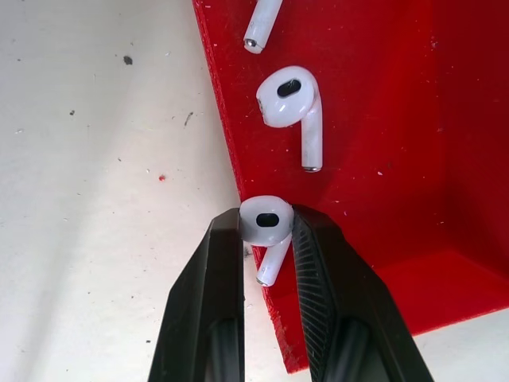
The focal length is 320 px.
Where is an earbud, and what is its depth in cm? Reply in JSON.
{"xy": [289, 95], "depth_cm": 9.8}
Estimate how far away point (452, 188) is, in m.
0.125
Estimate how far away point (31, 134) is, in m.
0.110
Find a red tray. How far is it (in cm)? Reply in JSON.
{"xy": [428, 131], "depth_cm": 12.2}
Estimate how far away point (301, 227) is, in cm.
8.7
